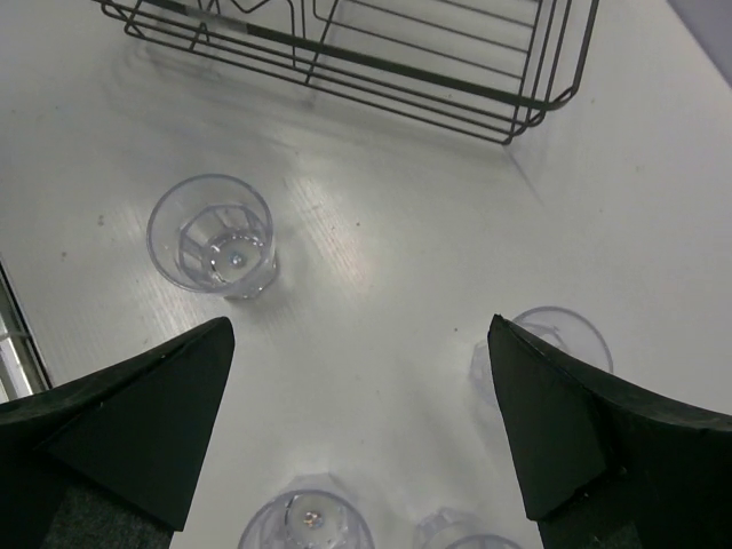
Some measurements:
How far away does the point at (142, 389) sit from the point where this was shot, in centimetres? 9.3 centimetres
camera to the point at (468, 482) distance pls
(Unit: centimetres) 36.4 centimetres
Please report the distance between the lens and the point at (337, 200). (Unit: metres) 0.406 metres
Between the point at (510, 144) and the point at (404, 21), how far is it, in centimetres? 16.4 centimetres
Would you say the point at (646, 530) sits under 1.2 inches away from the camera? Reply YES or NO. NO
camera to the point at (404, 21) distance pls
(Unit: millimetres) 447 millimetres
